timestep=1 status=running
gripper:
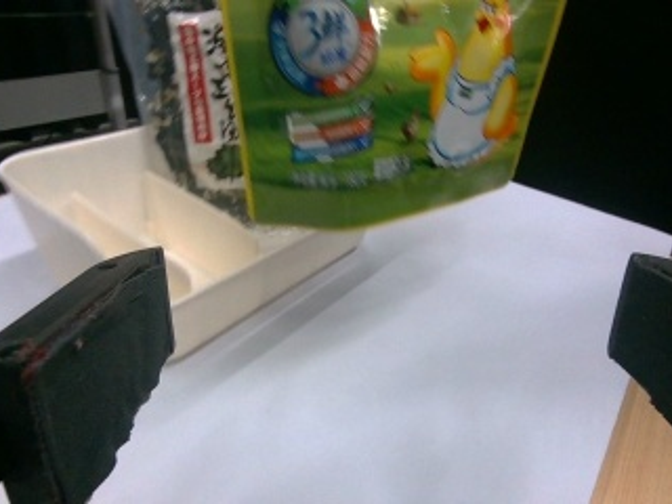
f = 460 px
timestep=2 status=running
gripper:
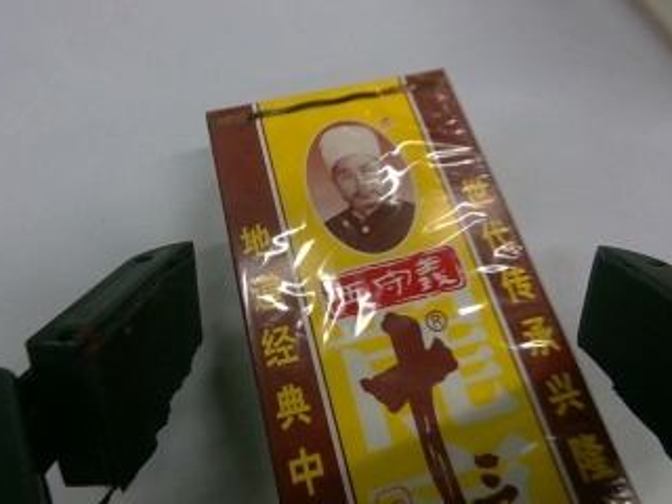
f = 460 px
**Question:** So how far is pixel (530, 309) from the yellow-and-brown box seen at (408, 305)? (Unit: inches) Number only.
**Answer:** 0.9

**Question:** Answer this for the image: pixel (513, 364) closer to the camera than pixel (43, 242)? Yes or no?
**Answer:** yes

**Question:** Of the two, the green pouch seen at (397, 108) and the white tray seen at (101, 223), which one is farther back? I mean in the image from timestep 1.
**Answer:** white tray

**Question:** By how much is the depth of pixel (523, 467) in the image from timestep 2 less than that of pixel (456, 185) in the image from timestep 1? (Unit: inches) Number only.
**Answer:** 6.3

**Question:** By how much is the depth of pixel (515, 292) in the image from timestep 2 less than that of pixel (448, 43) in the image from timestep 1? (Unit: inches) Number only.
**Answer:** 4.2

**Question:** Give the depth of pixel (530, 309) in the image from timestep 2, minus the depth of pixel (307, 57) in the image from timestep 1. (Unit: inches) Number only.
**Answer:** -3.8

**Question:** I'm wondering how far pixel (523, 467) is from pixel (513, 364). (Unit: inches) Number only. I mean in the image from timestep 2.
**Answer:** 0.7

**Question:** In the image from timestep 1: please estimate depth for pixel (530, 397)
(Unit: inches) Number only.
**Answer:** 10.8

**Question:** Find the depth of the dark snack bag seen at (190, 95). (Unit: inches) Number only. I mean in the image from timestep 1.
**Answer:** 12.5

